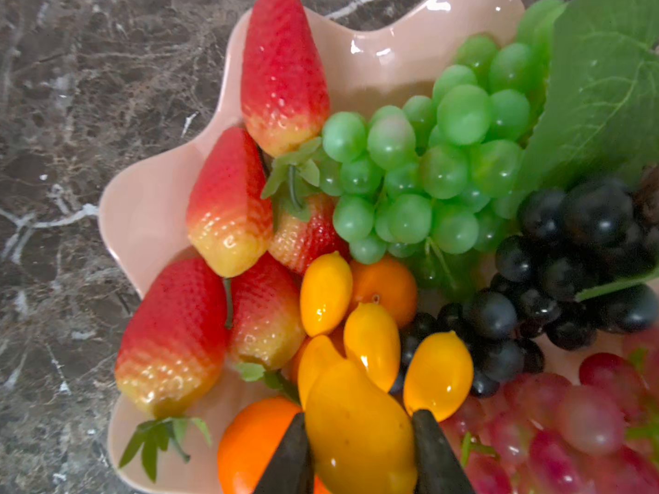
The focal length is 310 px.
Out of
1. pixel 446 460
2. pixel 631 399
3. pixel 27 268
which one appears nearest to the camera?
pixel 446 460

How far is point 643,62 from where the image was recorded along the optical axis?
0.092 meters

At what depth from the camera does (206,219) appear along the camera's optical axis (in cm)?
13.0

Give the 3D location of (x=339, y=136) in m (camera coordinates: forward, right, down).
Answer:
(0.123, 0.005, -0.041)

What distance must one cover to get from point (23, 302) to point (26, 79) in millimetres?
140

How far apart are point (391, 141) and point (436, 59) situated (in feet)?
0.204

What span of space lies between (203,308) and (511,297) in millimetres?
127

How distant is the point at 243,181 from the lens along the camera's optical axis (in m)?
0.131

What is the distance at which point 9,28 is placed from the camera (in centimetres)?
24.1

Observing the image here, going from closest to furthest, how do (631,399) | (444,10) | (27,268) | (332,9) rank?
(631,399) → (444,10) → (332,9) → (27,268)

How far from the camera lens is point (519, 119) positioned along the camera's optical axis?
10.6cm

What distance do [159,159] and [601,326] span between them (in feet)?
0.637

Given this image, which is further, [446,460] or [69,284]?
[69,284]

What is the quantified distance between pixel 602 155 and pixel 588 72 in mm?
29

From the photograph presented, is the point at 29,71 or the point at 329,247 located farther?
the point at 29,71

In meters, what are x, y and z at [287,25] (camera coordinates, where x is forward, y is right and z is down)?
(0.114, -0.014, -0.074)

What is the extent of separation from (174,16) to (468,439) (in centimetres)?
29.0

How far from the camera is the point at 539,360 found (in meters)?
0.136

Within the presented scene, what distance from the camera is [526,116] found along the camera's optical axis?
4.20 inches

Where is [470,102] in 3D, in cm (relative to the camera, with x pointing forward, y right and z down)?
(9.7, 4.6, -4.4)

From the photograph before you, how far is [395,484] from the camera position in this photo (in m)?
0.075

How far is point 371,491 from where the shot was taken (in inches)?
2.94
